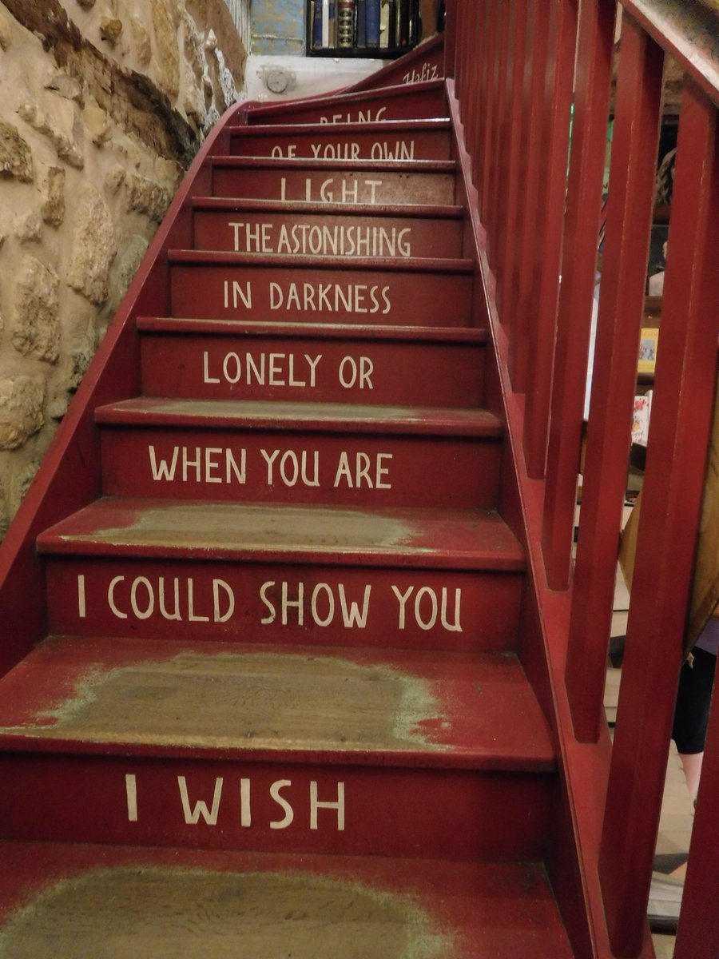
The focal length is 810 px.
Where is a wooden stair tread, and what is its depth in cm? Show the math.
Pixel: (291, 532)
Edges: (45, 532), (521, 547)
Size in pixels = √((521 − 45)² + (547 − 532)²) = 476 px
True size ≈ 75.2 cm
Distance from the camera = focal length × true size ÷ size in pixels = 810 × 75.2 ÷ 476 = 128.0 cm
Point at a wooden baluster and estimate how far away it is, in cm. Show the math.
Pixel: (615, 365)
Edges: (581, 739), (633, 20)
Size in pixels = √((633 − 581)² + (739 − 20)²) = 721 px
True size ≈ 85.0 cm
Distance from the camera = focal length × true size ÷ size in pixels = 810 × 85.0 ÷ 721 = 95.5 cm
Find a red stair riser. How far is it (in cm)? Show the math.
Pixel: (284, 601)
Edges: (49, 594), (518, 613)
Size in pixels = √((518 − 49)² + (613 − 594)²) = 469 px
True size ≈ 72.8 cm
Distance from the camera = focal length × true size ÷ size in pixels = 810 × 72.8 ÷ 469 = 125.7 cm
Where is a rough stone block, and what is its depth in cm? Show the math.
Pixel: (91, 245)
Edges: (91, 184), (91, 302)
Size in pixels = 302 − 184 = 118 px
True size ≈ 22.0 cm
Distance from the camera = focal length × true size ÷ size in pixels = 810 × 22.0 ÷ 118 = 151.0 cm
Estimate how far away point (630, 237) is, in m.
0.919
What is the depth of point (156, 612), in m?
1.268
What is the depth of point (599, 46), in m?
1.043
